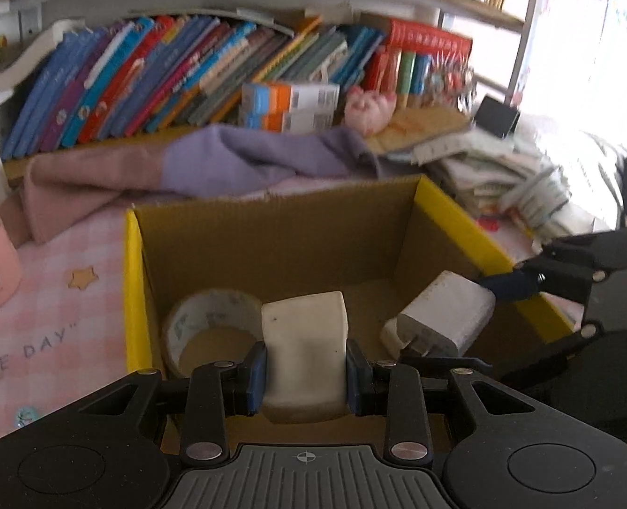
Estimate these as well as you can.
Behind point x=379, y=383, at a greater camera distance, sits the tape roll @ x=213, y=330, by 18.1 cm.
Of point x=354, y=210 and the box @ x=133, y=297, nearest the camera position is the box @ x=133, y=297.
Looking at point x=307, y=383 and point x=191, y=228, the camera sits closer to point x=307, y=383.
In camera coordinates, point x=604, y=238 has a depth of 14.7 cm.
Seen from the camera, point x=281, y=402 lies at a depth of 12.2 cm.
